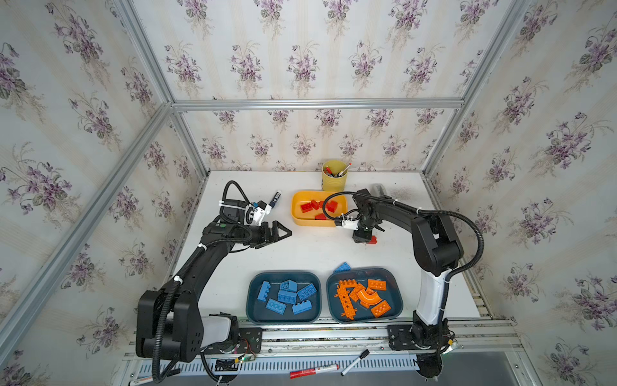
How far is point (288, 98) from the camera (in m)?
0.986
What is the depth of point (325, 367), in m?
0.689
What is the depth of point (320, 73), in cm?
91.9
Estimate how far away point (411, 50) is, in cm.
86.1
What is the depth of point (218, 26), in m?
0.794
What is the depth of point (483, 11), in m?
0.772
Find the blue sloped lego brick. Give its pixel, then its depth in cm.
(287, 285), 82.3 cm
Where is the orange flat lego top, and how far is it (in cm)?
(378, 311), 79.5 cm
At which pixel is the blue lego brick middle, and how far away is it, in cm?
(305, 306), 78.4 cm
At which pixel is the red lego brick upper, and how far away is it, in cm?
(306, 208), 106.3 cm
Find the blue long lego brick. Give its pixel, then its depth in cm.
(288, 296), 80.7 cm
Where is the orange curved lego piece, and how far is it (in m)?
(365, 298), 0.809 m
